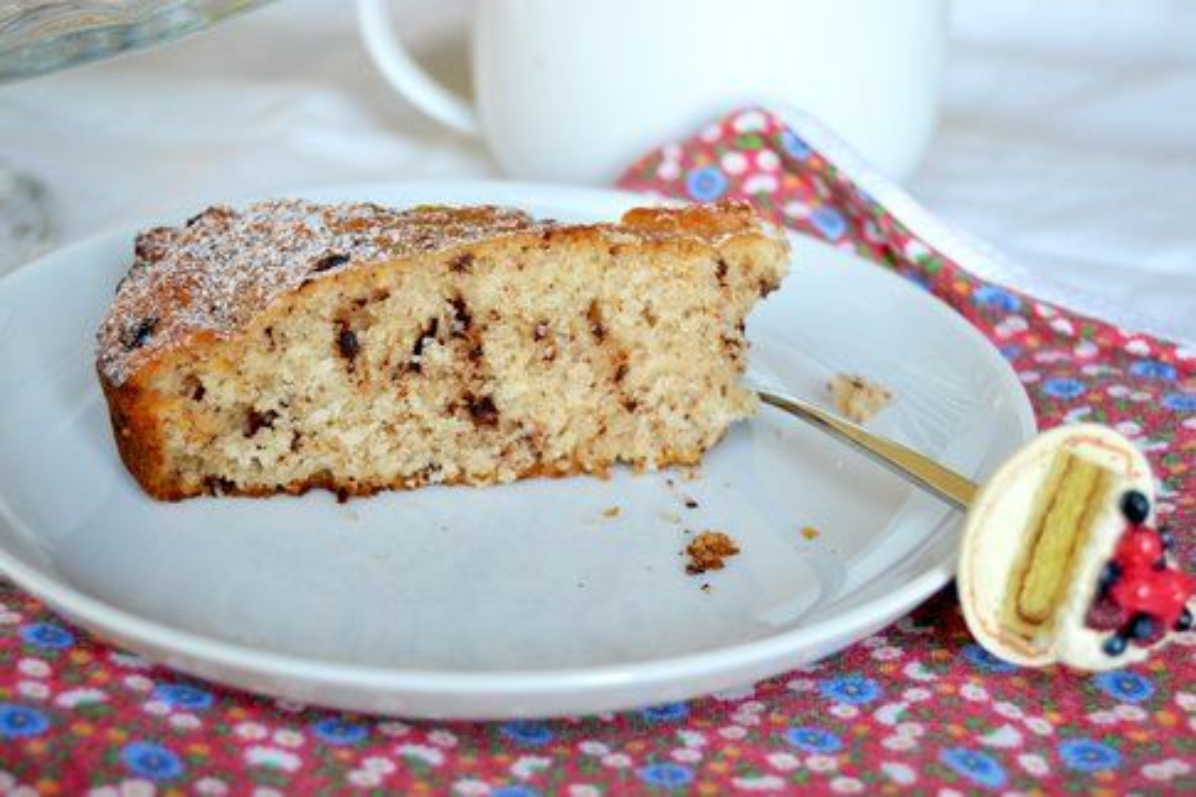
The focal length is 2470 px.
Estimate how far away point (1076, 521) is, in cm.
33.7
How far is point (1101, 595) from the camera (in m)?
0.33
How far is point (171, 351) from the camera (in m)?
0.38
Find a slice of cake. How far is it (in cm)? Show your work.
Position in the image: (425, 344)
Opposite edges: (99, 368), (780, 280)
Size in pixels = √((780 - 99)² + (368 - 280)²) = 687 px
True size ≈ 11.0 cm
Distance = focal length · true size / size in pixels = 2470 · 11.0 / 687 = 39.5 cm
